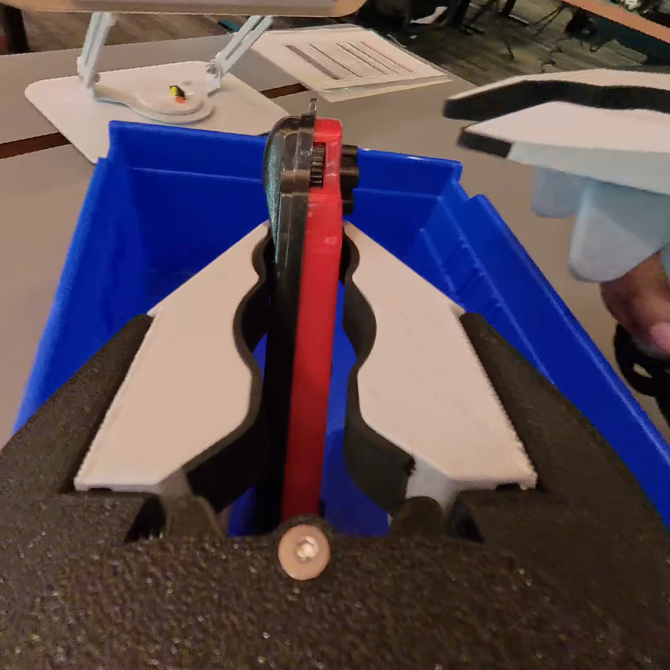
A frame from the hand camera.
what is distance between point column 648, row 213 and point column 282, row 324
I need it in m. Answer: Around 0.123 metres, point to point.
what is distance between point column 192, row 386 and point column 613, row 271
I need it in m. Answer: Around 0.151 metres, point to point.
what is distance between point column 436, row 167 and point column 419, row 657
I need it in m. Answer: Around 0.272 metres, point to point.
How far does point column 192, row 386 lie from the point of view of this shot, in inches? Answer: Estimated at 3.1 inches.
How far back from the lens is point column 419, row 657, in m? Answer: 0.050 metres, roughly.
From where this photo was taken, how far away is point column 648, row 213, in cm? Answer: Roughly 14.4 centimetres from the viewpoint.
